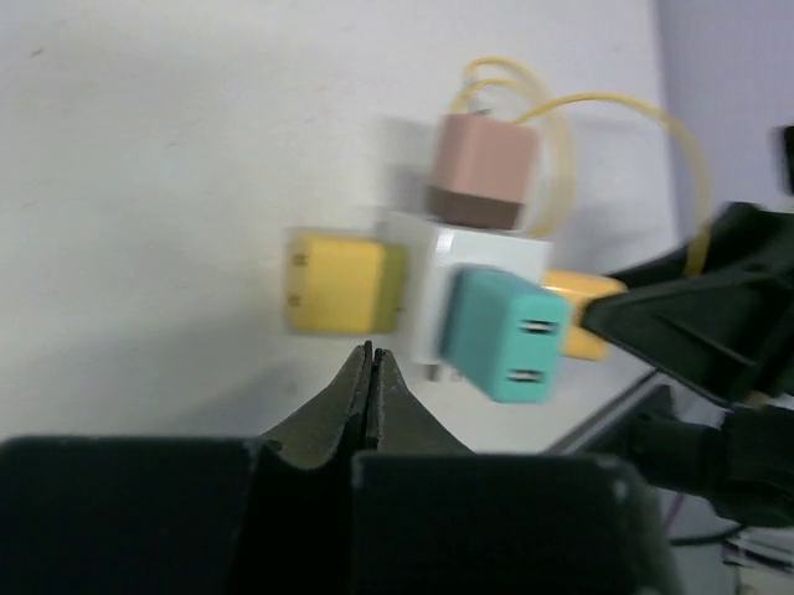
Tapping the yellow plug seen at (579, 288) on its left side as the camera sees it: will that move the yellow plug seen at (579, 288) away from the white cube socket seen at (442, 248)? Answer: yes
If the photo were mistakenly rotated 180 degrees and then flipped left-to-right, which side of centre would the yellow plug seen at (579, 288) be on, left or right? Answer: right
